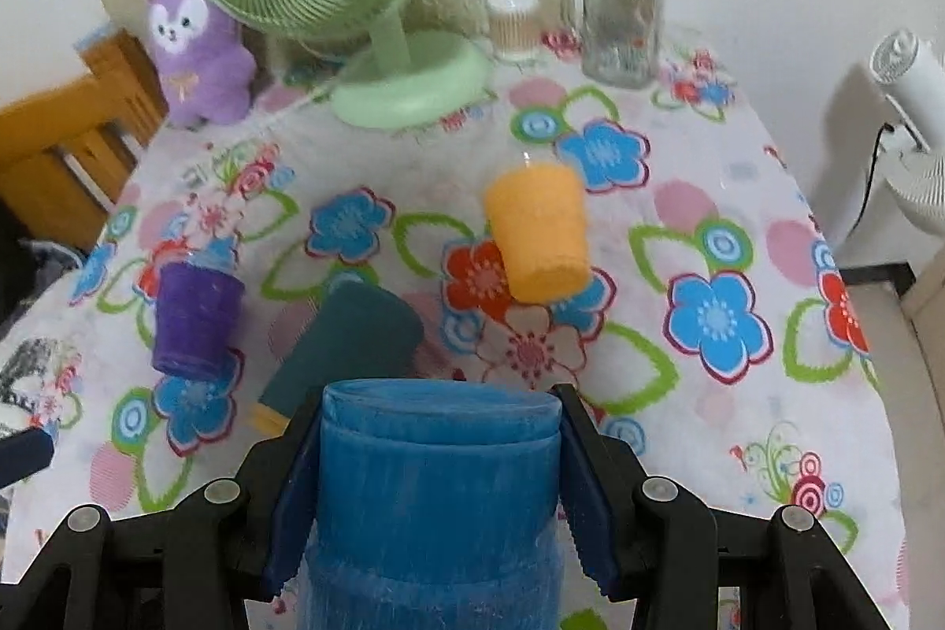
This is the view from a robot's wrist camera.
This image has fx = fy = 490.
Operator: Which would survive longer if the image were gradually cropped from the left: the purple cup near (200,302) or the orange plastic cup near (532,206)?
Robot: The orange plastic cup
Operator: If a robot that mixes up left and right were told to grab the one on the left in this view, which of the purple cup near (200,302) or the fuzzy blue round cup near (432,572) would it grab?
Robot: The fuzzy blue round cup
